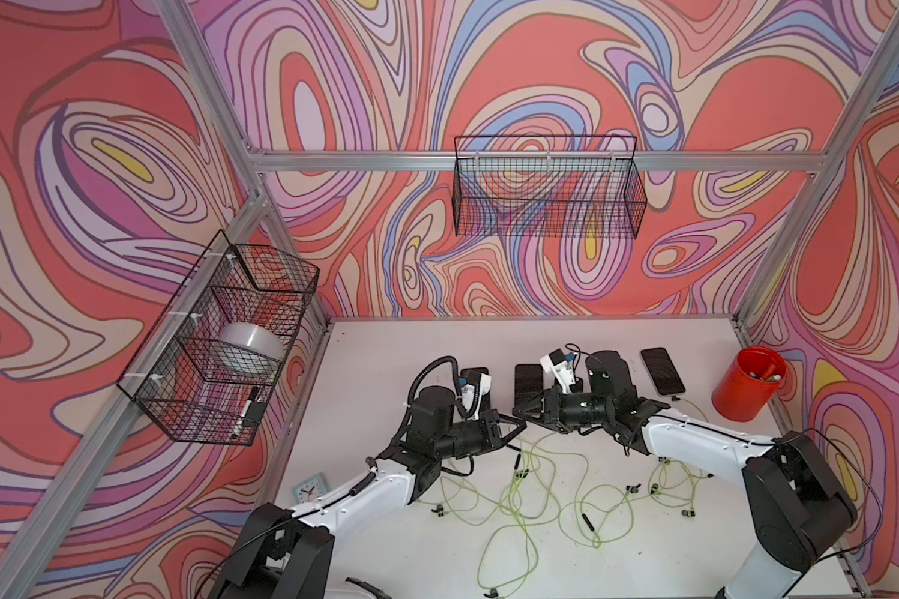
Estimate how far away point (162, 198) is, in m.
0.703
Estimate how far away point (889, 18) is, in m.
0.739
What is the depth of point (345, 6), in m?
0.735
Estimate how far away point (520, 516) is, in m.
0.880
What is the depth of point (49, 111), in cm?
53.2
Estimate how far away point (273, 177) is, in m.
0.942
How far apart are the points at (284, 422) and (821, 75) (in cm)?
134.0
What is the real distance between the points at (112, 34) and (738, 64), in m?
0.996
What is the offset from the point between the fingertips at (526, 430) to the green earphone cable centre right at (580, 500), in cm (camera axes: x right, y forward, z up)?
11.3, 8.5, -15.8
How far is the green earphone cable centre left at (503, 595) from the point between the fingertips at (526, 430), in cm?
29.9
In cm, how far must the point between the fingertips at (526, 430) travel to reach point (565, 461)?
19.1
